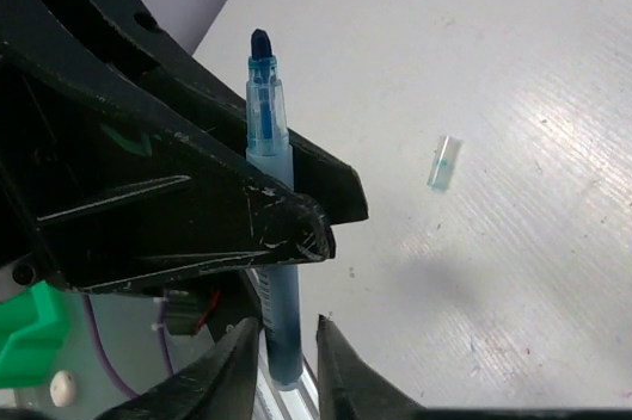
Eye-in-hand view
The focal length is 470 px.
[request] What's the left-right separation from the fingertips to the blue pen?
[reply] Left: 3 mm.
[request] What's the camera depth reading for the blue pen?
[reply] ~109 mm.
